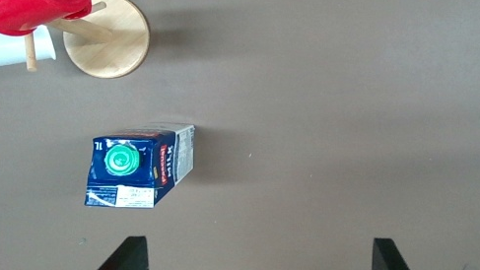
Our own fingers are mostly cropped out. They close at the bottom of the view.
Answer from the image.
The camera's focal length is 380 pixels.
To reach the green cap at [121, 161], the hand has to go left.
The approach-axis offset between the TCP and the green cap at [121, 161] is 23.4 cm.
